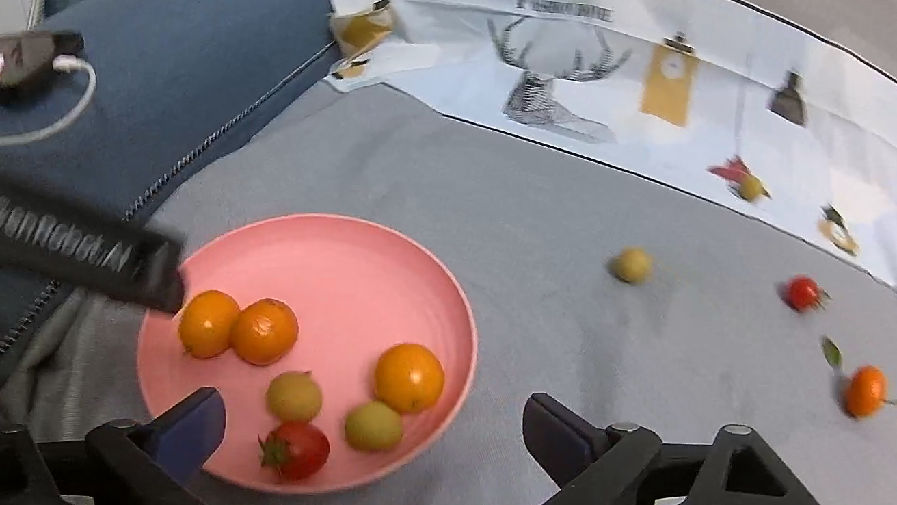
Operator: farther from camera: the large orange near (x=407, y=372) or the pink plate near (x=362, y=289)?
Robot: The pink plate
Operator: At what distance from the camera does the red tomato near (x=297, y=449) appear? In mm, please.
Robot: 242 mm
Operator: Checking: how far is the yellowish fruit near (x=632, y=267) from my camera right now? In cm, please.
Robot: 35 cm
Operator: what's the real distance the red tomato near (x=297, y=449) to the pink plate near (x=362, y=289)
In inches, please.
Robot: 5 in
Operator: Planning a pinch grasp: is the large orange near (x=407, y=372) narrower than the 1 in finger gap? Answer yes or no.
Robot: No
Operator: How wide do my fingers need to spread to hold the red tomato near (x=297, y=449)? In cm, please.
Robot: 3 cm
